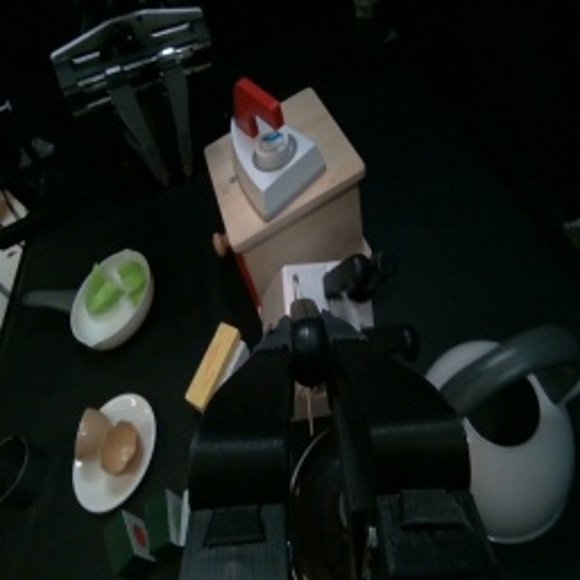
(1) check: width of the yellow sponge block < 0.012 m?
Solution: nope
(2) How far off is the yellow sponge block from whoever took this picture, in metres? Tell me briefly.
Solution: The camera is separated from the yellow sponge block by 0.394 m.
